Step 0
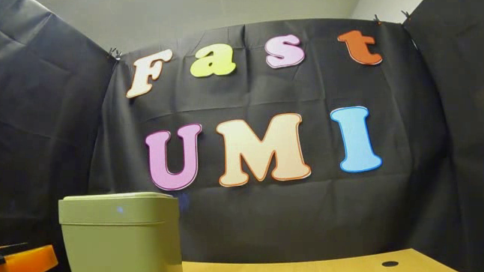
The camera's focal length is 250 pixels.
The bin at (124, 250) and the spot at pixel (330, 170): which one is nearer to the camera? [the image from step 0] bin at (124, 250)
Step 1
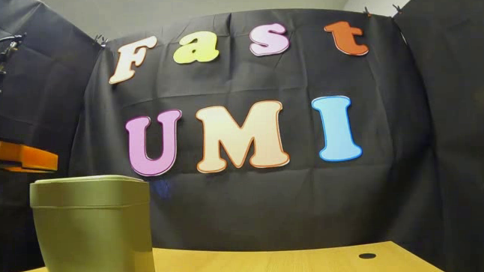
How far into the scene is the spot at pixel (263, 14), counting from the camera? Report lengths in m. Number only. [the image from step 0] 1.212
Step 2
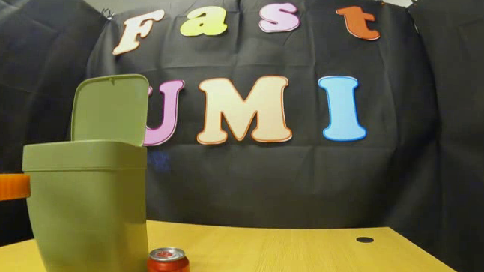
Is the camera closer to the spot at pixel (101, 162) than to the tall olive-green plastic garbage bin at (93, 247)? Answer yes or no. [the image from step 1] no
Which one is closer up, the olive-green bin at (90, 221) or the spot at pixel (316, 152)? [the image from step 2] olive-green bin at (90, 221)
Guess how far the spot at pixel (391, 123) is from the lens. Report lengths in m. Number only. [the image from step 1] 0.837
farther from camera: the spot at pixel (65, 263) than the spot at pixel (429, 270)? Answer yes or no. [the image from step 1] no
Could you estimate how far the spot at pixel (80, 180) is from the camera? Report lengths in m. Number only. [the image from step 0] 0.978
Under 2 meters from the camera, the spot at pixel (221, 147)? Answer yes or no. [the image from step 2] yes
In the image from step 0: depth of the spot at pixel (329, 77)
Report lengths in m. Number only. 0.971
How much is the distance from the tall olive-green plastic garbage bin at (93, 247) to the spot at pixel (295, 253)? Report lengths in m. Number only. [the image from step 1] 0.663
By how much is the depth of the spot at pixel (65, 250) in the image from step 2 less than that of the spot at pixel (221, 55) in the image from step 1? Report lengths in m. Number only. 0.799
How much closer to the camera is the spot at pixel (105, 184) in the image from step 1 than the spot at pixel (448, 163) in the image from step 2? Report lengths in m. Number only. 0.395
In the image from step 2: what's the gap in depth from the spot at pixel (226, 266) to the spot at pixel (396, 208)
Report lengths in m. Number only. 0.298
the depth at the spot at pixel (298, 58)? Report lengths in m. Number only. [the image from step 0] 1.043
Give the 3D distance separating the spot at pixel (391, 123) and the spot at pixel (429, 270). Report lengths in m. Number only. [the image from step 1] 0.627
